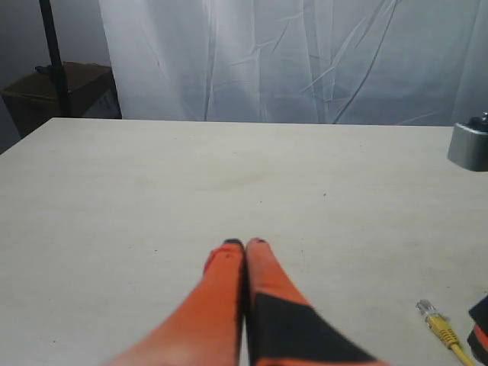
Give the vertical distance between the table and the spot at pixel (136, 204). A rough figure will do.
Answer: 0 mm
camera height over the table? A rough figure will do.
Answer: 279 mm
